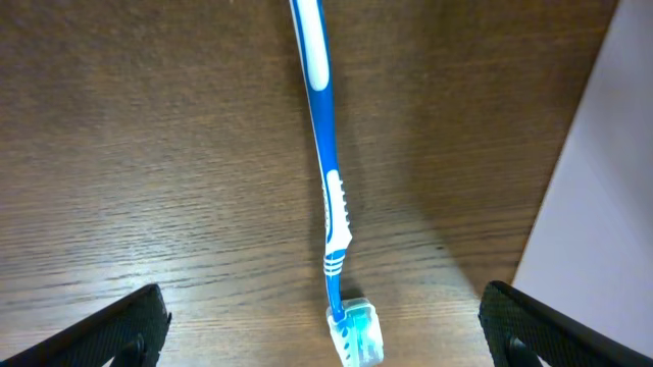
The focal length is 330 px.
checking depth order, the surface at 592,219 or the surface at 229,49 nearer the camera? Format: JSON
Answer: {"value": "surface at 229,49"}
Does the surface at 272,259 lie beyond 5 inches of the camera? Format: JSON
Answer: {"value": true}
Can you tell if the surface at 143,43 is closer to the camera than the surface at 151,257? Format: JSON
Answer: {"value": true}
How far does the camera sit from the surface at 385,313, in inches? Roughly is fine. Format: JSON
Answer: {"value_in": 7}
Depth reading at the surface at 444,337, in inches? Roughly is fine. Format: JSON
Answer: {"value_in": 7}
